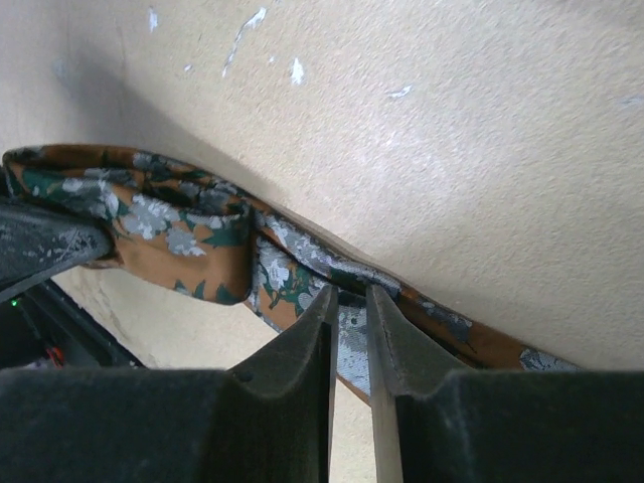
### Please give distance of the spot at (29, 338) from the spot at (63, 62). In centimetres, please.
23.8

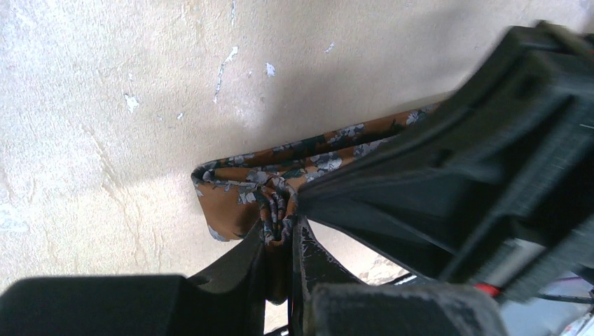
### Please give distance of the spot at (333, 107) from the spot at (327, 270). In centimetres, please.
12.6

